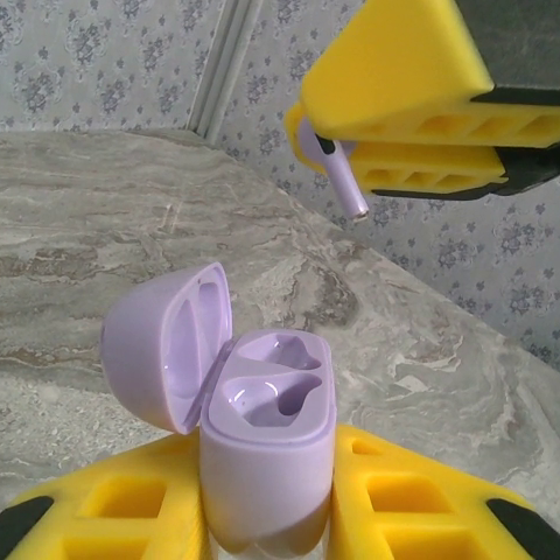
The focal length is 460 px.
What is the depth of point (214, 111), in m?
0.806
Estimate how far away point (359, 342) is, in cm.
44.4
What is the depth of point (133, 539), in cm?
5.5
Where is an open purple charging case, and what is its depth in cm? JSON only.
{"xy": [267, 408], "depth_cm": 7.7}
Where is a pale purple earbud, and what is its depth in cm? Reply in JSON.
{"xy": [343, 181], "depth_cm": 11.0}
